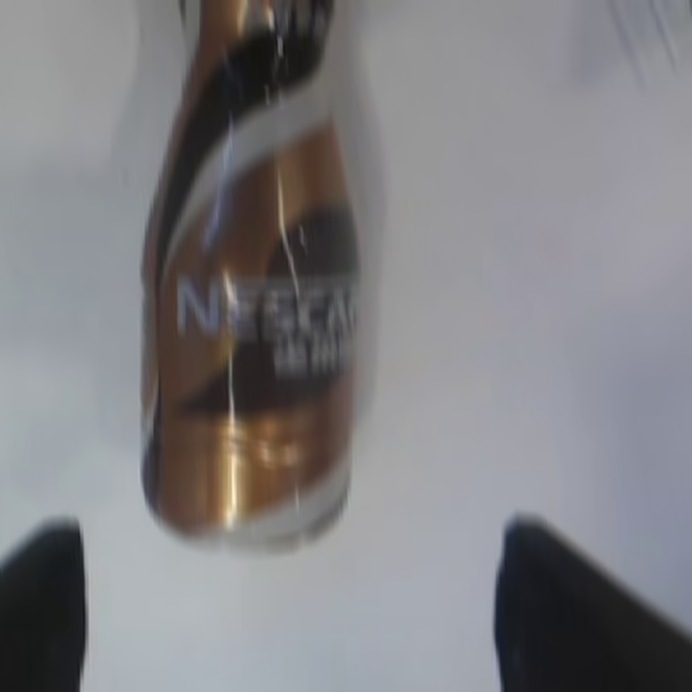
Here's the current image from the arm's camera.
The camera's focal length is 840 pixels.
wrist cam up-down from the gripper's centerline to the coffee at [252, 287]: Up by 1.9 centimeters
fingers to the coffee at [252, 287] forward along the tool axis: 8.6 centimeters
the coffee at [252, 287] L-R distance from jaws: Left by 0.8 centimeters
